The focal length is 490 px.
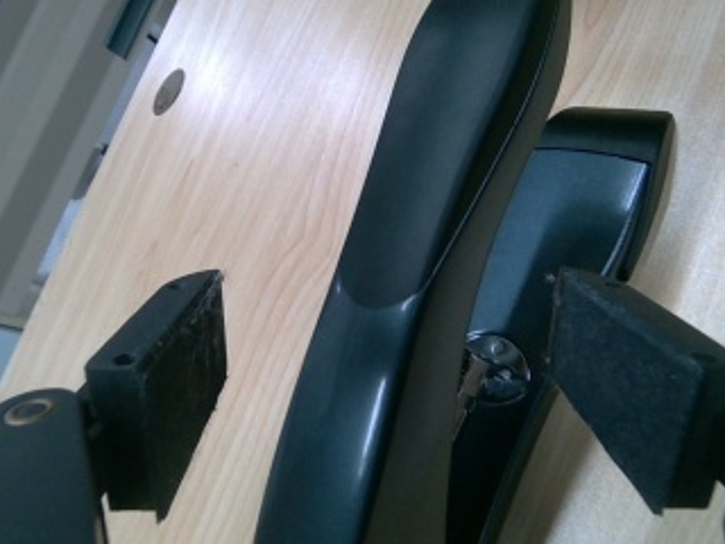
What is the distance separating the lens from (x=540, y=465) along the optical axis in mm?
171

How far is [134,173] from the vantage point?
17.53 inches

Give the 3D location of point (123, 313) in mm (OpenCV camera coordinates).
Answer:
(-188, 33, 376)

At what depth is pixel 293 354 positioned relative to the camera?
0.838 ft

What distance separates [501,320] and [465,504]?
0.064m

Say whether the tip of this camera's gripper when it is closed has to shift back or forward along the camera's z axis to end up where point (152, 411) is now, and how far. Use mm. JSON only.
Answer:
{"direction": "back", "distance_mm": 45}

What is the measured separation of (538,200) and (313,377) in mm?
114

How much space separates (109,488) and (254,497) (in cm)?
18.9

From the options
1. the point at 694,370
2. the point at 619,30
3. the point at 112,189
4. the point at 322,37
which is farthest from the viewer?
the point at 112,189

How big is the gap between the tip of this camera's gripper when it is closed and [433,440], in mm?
38

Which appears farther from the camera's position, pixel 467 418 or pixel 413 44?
pixel 467 418

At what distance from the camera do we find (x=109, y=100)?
1410 millimetres

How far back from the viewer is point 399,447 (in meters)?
0.112

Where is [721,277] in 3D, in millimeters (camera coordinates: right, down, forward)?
(112, 2, 158)

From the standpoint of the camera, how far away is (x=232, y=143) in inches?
14.06

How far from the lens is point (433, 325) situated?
11.3cm

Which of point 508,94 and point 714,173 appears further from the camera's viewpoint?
point 714,173

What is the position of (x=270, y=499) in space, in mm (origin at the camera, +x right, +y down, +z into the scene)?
(-23, 57, 122)

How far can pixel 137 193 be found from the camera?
42.9cm

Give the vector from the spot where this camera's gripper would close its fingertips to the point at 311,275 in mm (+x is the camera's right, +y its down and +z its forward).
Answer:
(-32, -5, 151)

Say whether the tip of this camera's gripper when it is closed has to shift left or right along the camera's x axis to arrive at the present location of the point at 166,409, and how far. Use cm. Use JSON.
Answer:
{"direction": "left", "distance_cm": 3.4}

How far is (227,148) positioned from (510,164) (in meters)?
0.288

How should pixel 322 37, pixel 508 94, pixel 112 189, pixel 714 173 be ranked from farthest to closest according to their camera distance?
pixel 112 189
pixel 322 37
pixel 714 173
pixel 508 94

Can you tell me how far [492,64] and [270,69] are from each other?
28.8cm

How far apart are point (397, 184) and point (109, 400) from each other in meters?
0.075

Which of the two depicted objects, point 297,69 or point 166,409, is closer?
point 166,409

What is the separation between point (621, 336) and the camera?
80 mm
